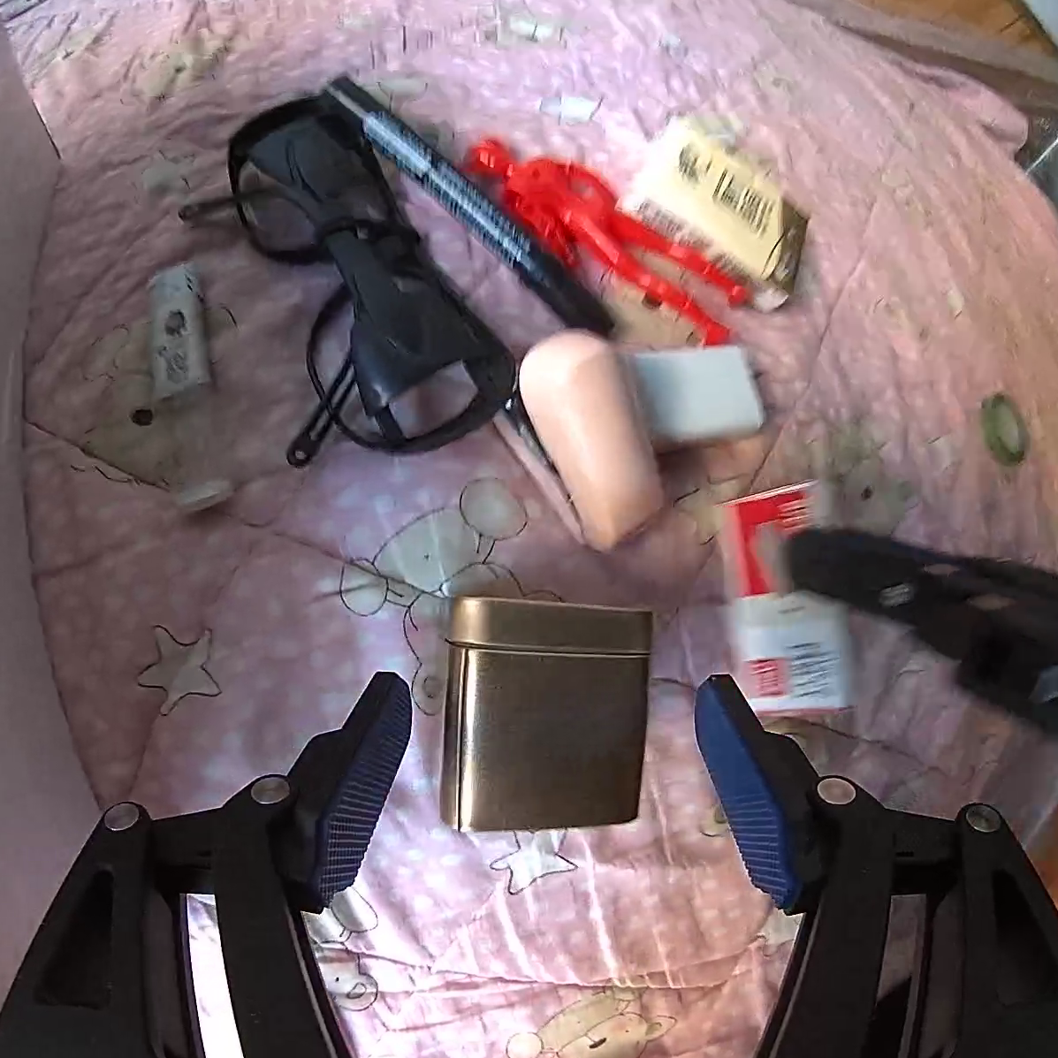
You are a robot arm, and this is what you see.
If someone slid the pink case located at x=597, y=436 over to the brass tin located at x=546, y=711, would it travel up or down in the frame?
Down
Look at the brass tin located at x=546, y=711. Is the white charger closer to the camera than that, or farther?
Farther
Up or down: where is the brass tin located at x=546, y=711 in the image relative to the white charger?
Down
